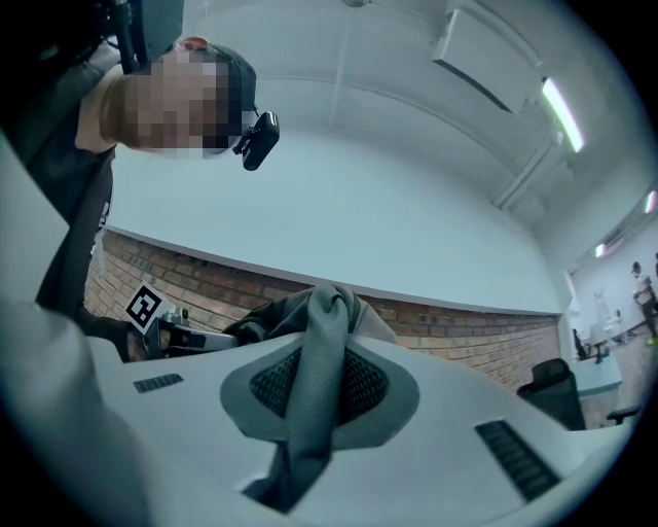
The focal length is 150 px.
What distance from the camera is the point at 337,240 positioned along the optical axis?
2.209 ft

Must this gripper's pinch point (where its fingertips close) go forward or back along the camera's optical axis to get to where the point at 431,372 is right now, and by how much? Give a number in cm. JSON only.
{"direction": "back", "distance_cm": 5.4}

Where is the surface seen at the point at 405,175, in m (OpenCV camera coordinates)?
(0.650, -0.672, 1.081)

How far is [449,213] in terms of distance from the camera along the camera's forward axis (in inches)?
36.46

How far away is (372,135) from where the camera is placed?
1.416 meters

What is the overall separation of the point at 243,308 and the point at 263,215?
0.433 metres

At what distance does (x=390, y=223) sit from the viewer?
2.513 feet

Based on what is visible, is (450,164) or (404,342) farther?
(450,164)

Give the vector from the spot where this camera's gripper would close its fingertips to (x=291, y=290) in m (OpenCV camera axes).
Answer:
(-0.119, 0.067, 0.475)

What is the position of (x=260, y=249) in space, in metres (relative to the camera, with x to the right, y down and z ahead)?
(-0.264, -0.040, 0.616)

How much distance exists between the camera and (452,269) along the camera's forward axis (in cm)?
67.7

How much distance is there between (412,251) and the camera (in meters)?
0.695

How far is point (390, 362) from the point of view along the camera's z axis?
2.51 inches

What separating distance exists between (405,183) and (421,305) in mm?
856

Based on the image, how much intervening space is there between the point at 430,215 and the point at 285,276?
936mm

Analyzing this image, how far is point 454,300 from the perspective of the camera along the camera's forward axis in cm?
58.7

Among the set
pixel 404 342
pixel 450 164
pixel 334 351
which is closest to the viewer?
pixel 334 351

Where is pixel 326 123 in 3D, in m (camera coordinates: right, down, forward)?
(0.021, -1.466, 1.363)

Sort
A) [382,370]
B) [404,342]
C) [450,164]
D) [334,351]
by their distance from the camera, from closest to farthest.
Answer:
1. [382,370]
2. [334,351]
3. [404,342]
4. [450,164]

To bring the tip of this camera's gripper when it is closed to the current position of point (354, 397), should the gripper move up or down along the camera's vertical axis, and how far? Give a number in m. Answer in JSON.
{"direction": "down", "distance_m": 0.029}

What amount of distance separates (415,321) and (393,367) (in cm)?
74.6

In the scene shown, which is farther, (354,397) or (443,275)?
(443,275)

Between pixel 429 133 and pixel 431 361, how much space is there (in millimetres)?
2149

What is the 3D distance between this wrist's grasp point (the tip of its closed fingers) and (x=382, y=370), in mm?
56

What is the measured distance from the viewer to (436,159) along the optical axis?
1.419m

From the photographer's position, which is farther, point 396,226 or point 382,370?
point 396,226

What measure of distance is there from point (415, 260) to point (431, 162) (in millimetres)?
1524
